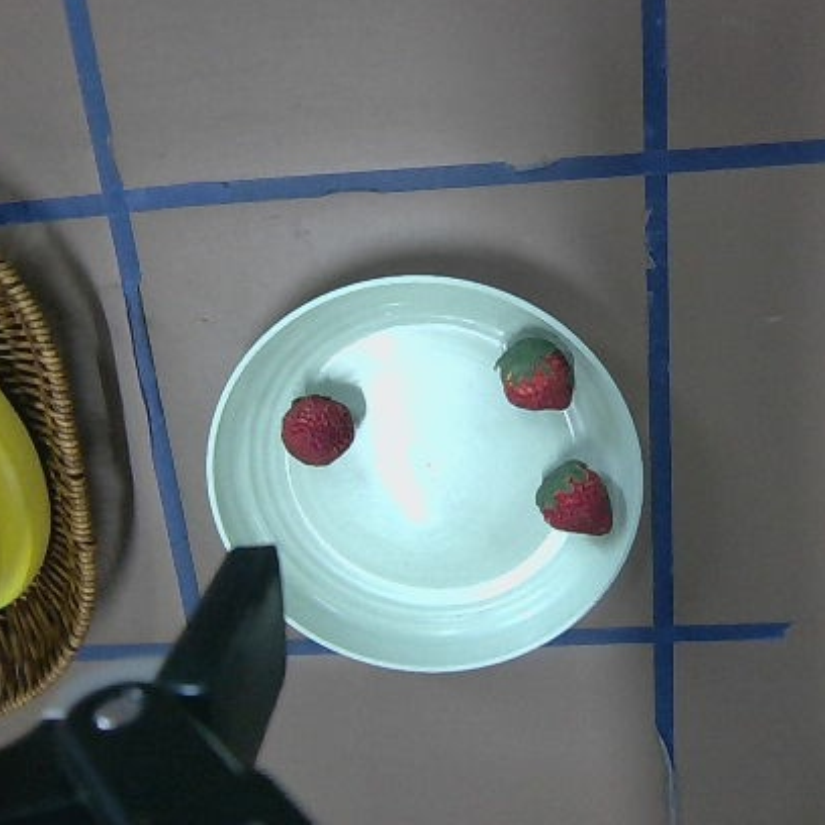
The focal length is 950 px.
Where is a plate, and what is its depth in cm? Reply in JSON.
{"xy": [423, 561], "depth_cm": 45.7}
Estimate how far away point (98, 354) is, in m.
0.44
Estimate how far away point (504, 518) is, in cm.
44.9
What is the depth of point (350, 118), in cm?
40.1
